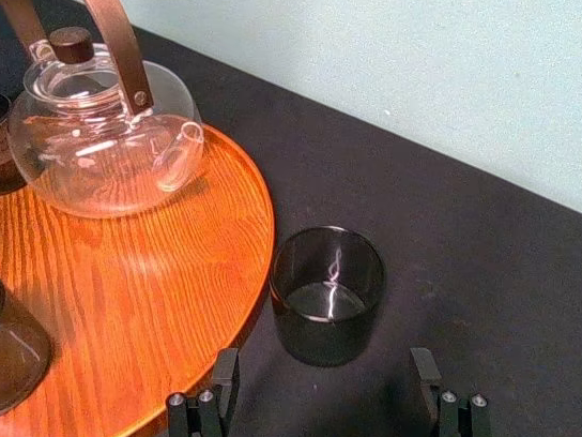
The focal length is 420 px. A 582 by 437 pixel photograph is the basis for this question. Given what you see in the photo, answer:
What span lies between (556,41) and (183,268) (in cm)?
30.6

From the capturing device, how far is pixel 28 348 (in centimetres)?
23.8

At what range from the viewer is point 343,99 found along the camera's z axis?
442 millimetres

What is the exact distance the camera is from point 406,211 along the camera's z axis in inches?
13.50

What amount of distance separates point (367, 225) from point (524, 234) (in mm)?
124

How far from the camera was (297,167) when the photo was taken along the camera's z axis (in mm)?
385

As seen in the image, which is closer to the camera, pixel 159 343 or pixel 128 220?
pixel 159 343

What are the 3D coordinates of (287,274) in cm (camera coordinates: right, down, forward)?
(-0.2, 3.6, 26.7)

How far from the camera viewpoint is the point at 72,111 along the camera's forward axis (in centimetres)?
29.1

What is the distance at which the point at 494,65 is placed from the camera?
0.322m

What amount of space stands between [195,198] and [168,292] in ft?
0.304

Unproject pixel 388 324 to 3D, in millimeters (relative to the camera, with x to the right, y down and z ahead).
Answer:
(65, 70, 273)

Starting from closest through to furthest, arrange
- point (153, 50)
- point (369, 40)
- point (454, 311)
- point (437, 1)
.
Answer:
point (454, 311) < point (437, 1) < point (369, 40) < point (153, 50)

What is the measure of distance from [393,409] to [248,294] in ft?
0.386

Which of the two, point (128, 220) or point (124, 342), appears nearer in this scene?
point (124, 342)

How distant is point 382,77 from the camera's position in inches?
15.58

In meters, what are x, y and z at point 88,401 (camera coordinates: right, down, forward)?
(-0.116, 0.105, 0.241)

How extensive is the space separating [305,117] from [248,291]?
8.70 inches

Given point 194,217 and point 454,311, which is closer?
point 454,311

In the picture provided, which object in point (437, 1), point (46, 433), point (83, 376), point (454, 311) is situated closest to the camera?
point (46, 433)

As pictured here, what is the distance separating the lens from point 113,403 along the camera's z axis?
240 mm

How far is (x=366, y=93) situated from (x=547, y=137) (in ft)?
0.555

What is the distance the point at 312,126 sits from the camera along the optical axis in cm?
42.8
